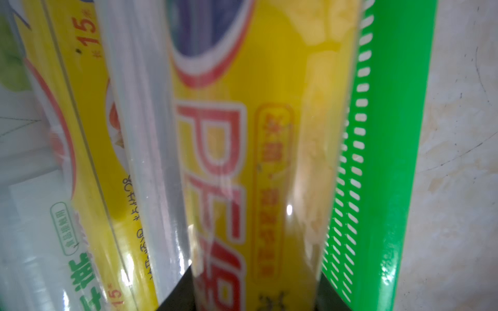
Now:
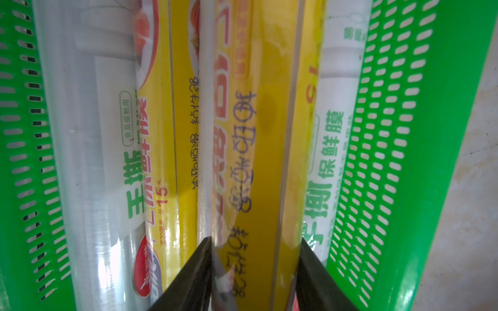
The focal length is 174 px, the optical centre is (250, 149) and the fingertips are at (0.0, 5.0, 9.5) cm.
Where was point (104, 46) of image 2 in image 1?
[20, 172]
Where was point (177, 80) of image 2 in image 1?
[106, 187]
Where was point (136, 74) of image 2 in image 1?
[64, 186]
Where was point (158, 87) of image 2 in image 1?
[87, 201]
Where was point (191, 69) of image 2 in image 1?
[122, 170]
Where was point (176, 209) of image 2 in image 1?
[133, 306]
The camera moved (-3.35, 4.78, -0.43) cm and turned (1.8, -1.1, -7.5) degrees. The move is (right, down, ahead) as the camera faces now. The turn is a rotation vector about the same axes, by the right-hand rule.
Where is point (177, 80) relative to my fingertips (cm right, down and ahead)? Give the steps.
In image 1: (106, 187)
Lens distortion: small
With the camera's turn undone = (106, 187) rotated by (-1.8, 1.1, 7.5) degrees = (107, 173)
Disparity in y = 173 - 80 = 93 px
Pixels from centre = 173 - 149 = 24 px
Depth = (focal length × move down - pixels from centre × move ahead) / disparity = (174 × 4.78 - 24 × (-0.43)) / 93 = (831.72 - (-10.32)) / 93 = 842.04 / 93 = 9.1 cm
Right of the camera ≈ -3.8 cm
Down from the camera ≈ -3.3 cm
From the fingertips = (right, down, depth) - fingertips = (-3.8, -3.3, 9.1) - (0.0, 5.0, 9.5) = (-3.8, -8.3, -0.4) cm
Between the fingers? no
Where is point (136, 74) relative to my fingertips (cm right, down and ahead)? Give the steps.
In image 1: (64, 186)
Lens distortion: small
With the camera's turn undone = (64, 186) rotated by (-1.8, 1.1, 7.5) degrees = (67, 167)
Disparity in y = 167 - 74 = 93 px
Pixels from centre = 167 - 149 = 18 px
Depth = (focal length × move down - pixels from centre × move ahead) / disparity = (174 × 4.78 - 18 × (-0.43)) / 93 = (831.72 - (-7.74)) / 93 = 839.46 / 93 = 9.0 cm
Right of the camera ≈ -5.9 cm
Down from the camera ≈ -3.7 cm
From the fingertips = (right, down, depth) - fingertips = (-5.9, -3.7, 9.0) - (0.0, 5.0, 9.5) = (-5.9, -8.7, -0.5) cm
Between the fingers? no
